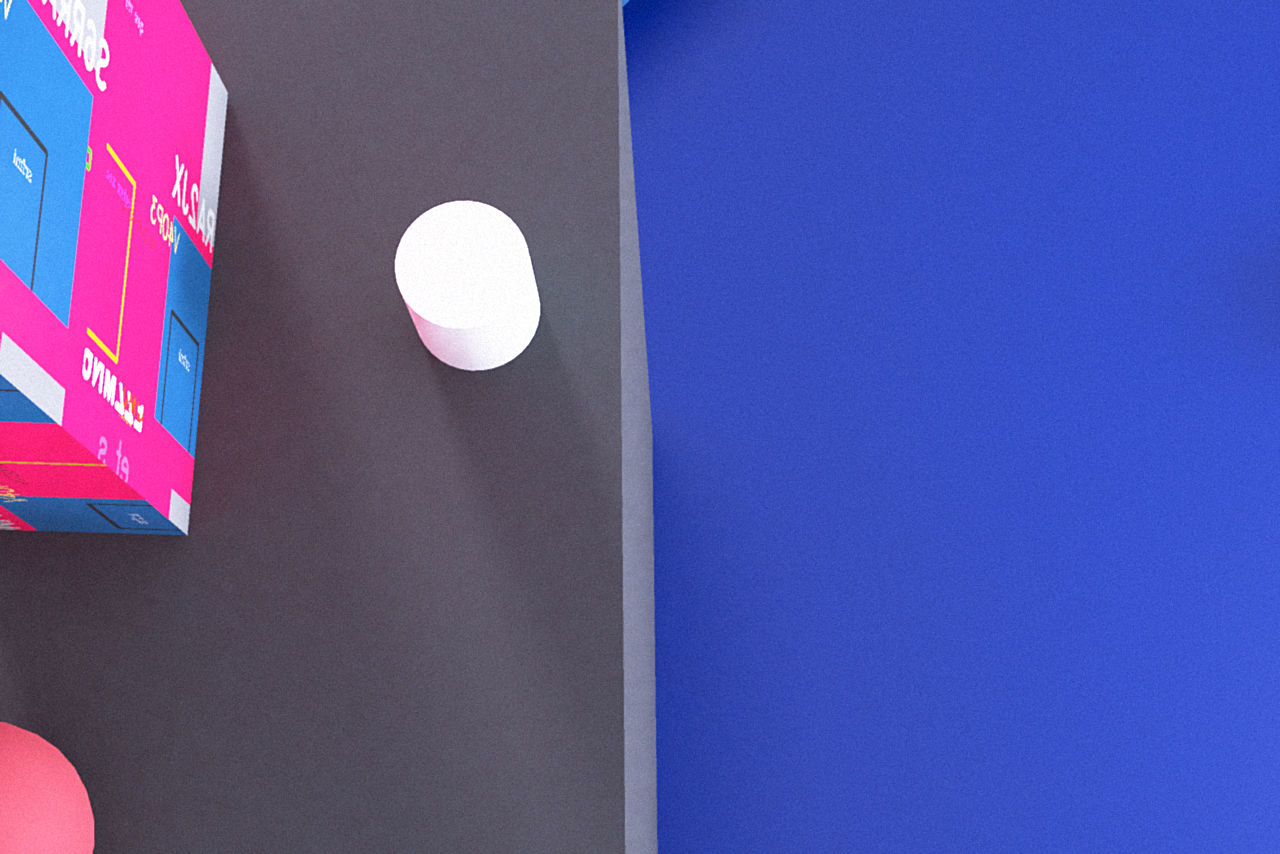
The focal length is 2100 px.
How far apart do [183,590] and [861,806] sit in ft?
1.377

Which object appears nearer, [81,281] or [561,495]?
[81,281]

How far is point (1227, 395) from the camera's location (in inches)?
31.12

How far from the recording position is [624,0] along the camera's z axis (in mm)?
832

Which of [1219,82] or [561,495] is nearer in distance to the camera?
[561,495]

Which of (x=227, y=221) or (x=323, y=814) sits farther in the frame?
(x=227, y=221)

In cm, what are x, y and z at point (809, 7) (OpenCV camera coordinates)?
(6.8, -16.7, 83.4)

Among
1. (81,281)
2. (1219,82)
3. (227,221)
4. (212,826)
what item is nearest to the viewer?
(81,281)

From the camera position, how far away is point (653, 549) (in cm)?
77.6

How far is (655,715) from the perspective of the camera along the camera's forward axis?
760 mm

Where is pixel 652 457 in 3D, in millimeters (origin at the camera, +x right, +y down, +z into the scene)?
(5, 11, 788)

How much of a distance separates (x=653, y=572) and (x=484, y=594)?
1.268 ft

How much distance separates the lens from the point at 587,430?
390 mm

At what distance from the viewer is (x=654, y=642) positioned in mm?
764

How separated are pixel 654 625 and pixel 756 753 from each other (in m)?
0.059

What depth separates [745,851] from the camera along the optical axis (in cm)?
75.2

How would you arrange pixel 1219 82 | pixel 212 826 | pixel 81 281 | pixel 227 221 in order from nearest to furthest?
1. pixel 81 281
2. pixel 212 826
3. pixel 227 221
4. pixel 1219 82

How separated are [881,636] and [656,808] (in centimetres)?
10.4

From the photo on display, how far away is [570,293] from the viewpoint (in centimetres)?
39.6

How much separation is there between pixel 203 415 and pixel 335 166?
55 millimetres

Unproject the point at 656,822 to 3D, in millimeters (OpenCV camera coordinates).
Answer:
(6, 140, 742)

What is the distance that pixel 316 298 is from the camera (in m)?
0.397

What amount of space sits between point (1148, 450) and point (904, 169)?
14.3cm
